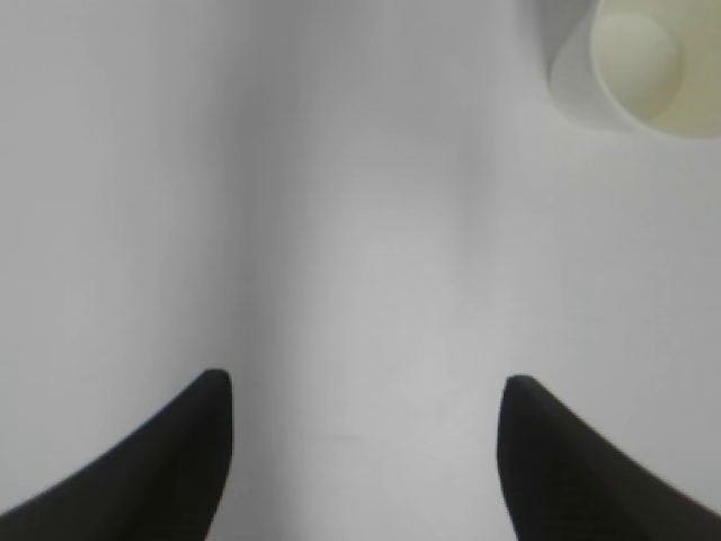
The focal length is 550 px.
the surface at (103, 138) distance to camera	12 inches
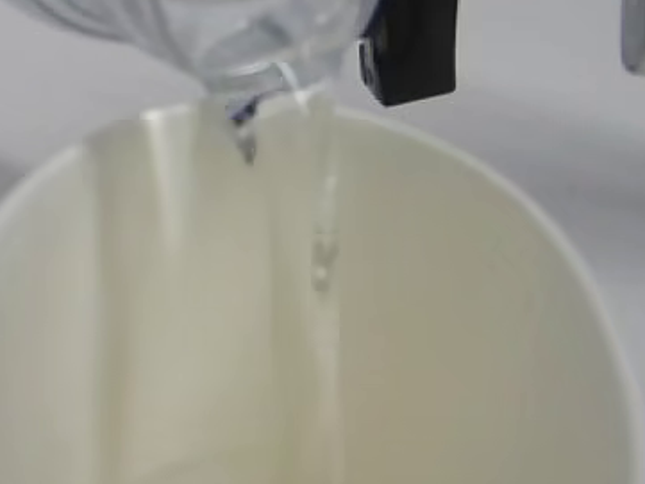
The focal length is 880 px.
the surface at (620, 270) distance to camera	12 inches
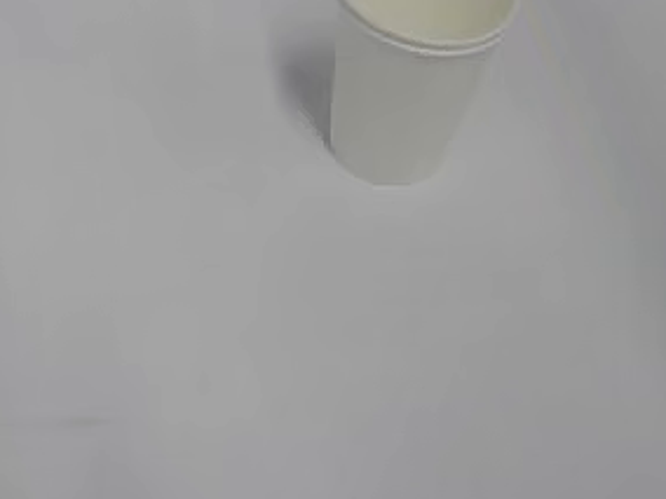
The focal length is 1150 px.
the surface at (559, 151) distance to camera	21 inches
